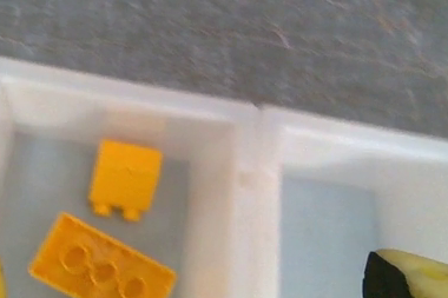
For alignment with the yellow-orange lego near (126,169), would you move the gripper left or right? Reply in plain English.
It's left for the yellow-orange lego near (126,169).
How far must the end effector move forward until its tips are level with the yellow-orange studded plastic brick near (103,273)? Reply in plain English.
The yellow-orange studded plastic brick near (103,273): 9.3 centimetres.
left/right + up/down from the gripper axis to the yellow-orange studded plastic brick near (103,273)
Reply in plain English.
Go 3.7 centimetres to the left and 9.6 centimetres down.
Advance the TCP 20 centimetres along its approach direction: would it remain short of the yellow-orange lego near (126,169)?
no
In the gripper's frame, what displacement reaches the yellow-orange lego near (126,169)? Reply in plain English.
The hand-frame displacement from the fingertips to the yellow-orange lego near (126,169) is 2.7 centimetres to the left, 5.7 centimetres down and 12.3 centimetres forward.
